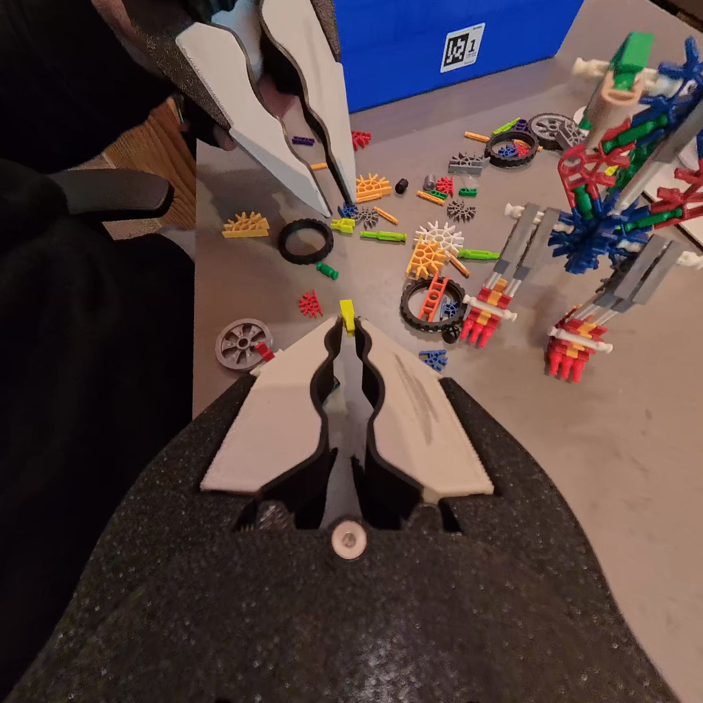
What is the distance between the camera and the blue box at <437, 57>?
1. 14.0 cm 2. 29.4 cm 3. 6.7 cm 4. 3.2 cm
2
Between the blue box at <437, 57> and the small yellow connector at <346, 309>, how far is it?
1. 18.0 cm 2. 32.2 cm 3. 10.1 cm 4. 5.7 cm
2
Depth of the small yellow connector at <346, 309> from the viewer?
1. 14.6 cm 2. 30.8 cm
1
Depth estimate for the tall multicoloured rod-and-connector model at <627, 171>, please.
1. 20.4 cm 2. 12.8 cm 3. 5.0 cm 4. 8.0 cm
2
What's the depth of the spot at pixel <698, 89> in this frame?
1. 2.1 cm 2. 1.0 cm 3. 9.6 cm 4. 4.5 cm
3
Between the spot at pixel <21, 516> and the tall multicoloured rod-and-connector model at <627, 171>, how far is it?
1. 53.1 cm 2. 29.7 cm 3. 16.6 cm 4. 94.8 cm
2
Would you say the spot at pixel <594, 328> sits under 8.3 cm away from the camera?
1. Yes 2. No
2
